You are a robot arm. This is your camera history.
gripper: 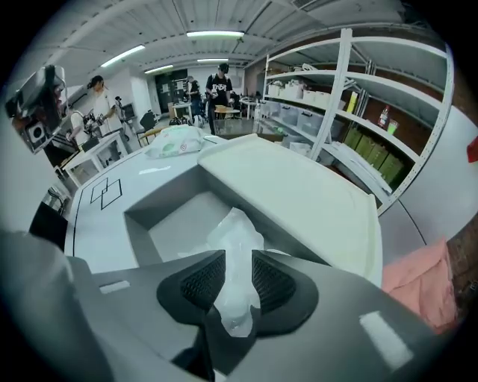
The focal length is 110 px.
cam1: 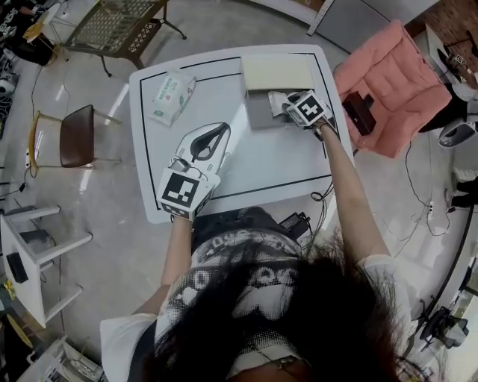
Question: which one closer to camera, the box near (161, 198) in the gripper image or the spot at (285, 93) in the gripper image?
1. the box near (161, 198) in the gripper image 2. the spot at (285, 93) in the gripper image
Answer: 1. the box near (161, 198) in the gripper image

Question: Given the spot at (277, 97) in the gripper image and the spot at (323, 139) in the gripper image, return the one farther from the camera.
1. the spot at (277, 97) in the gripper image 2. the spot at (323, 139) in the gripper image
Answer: 1. the spot at (277, 97) in the gripper image

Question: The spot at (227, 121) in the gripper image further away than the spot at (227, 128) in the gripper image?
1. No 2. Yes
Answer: 2. Yes

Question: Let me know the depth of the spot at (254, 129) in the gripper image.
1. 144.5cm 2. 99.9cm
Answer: 2. 99.9cm

